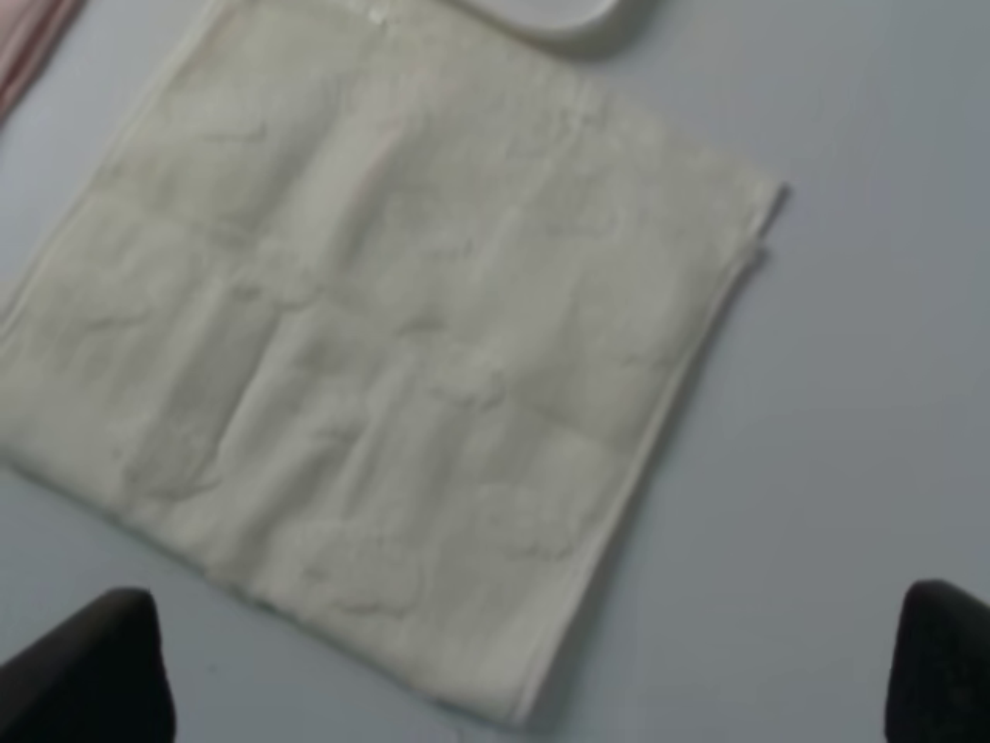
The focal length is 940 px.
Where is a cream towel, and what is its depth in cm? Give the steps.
Position in the image: (389, 373)
Edges: (99, 168), (648, 461)
Size in the image = √((648 - 99)² + (461 - 168)²) = 622 px
Actual size ≈ 25.4 cm
Distance = focal length × actual size / size in the image = 940 × 25.4 / 622 = 38.4 cm
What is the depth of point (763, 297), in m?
0.40
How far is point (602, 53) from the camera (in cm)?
41.3
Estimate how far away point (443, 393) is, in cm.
38.3
